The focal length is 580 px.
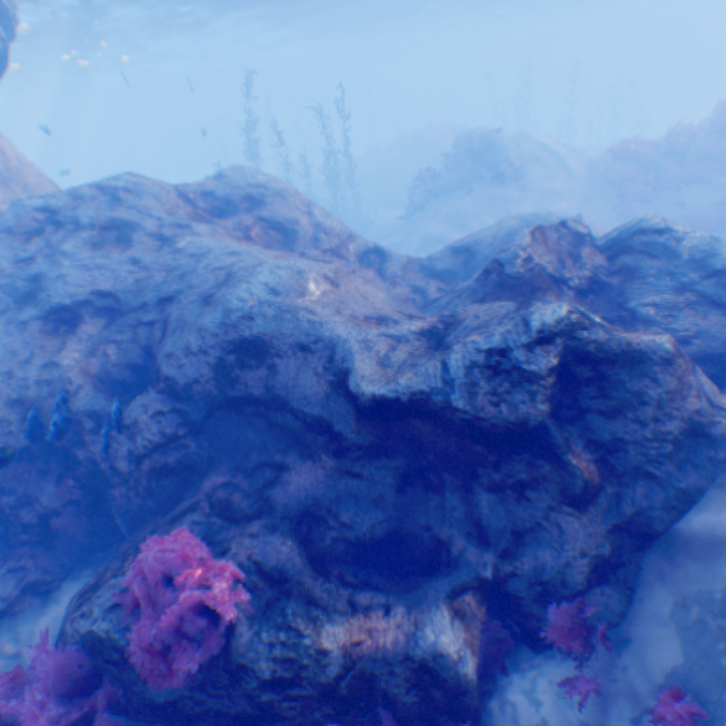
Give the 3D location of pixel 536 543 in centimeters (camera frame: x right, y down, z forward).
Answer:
(188, 194, 633)

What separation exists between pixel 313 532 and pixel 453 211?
1937cm

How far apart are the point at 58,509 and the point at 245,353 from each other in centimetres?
344

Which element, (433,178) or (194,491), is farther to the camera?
(433,178)

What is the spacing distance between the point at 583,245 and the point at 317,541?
19.2 ft

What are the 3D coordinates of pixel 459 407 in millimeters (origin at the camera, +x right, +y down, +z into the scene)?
(1020, 450, 6107)

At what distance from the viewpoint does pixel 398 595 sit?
6.35 m

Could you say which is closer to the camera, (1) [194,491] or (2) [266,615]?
(2) [266,615]

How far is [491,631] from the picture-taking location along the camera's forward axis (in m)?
6.79

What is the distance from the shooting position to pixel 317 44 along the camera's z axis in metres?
53.6

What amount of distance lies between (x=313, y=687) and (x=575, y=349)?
430 centimetres

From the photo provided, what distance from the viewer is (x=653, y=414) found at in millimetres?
6333

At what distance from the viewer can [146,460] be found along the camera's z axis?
7.63m

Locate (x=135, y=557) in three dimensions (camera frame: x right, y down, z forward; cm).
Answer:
(-239, 204, 617)

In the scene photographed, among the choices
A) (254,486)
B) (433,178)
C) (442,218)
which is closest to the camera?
(254,486)

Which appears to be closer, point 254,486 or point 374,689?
point 374,689

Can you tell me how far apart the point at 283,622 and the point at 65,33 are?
3840 cm

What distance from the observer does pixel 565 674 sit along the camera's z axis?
6.11 m

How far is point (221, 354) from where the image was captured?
25.2ft

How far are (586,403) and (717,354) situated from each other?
2517mm

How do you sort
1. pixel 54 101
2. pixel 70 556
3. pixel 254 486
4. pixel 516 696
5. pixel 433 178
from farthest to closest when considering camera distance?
pixel 54 101
pixel 433 178
pixel 70 556
pixel 254 486
pixel 516 696

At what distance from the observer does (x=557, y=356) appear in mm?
6065

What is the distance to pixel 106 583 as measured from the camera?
6.49 meters
